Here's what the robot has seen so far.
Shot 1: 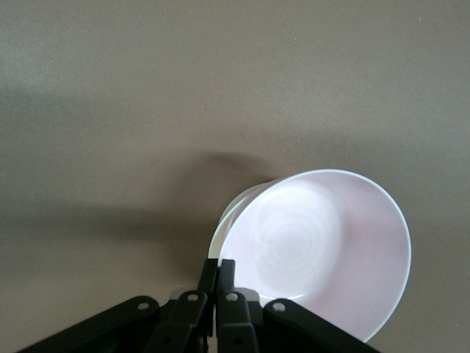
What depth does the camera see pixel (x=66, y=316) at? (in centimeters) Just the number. 23.5
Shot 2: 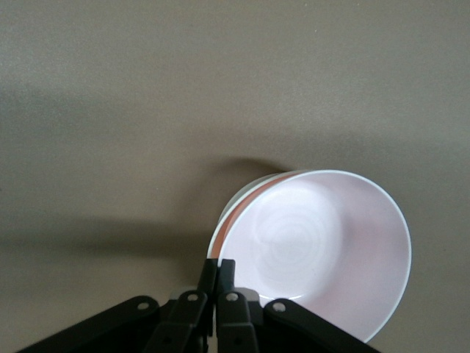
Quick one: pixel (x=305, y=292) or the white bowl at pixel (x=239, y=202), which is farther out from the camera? pixel (x=305, y=292)
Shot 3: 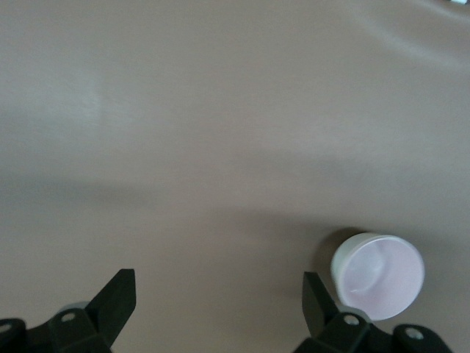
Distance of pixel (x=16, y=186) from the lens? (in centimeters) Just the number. 36.0
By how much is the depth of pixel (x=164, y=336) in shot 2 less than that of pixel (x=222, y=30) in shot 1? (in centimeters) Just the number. 12.4
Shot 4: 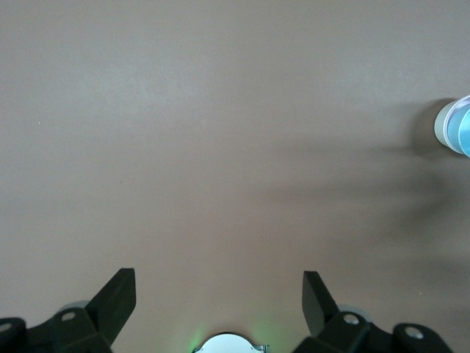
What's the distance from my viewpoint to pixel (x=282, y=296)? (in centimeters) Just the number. 68.5
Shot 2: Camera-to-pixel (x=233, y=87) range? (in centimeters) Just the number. 19.1
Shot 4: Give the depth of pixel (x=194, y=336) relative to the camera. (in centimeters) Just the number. 70.6
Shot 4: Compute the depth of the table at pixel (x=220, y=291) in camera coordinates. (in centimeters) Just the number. 68.1
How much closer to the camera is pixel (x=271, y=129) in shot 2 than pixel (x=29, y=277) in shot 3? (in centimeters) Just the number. 17.5
